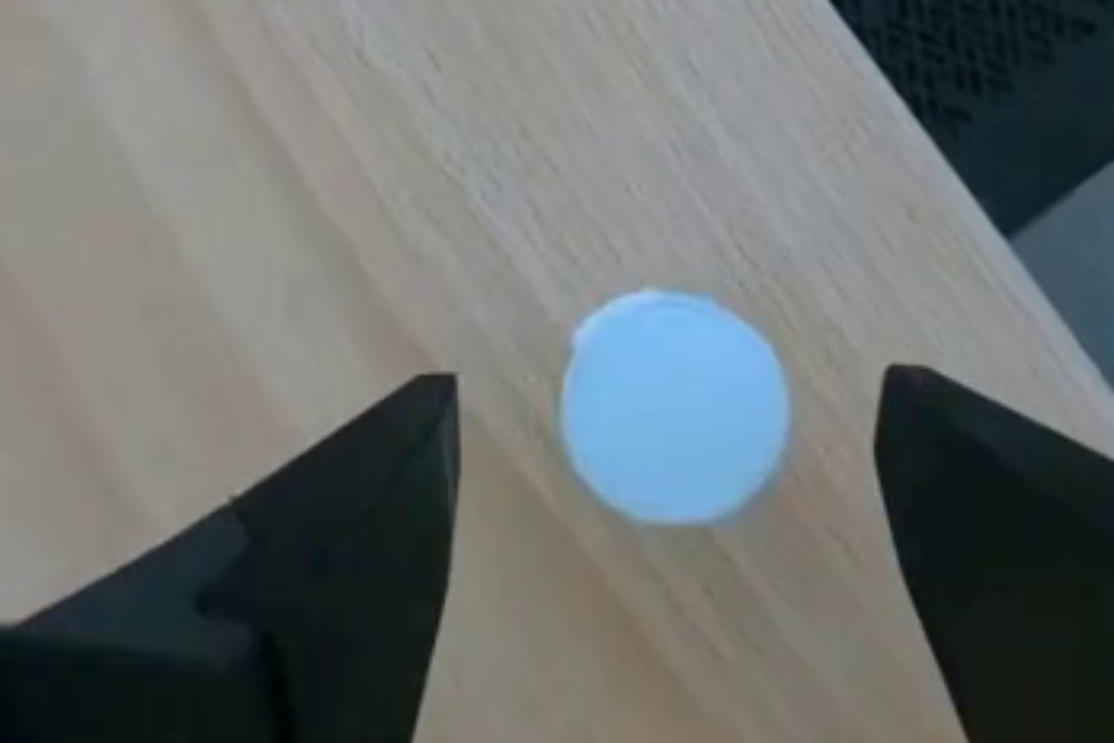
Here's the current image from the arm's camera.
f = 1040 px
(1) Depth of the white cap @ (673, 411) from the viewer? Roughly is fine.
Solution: 12 cm
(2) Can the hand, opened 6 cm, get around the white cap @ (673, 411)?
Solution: yep
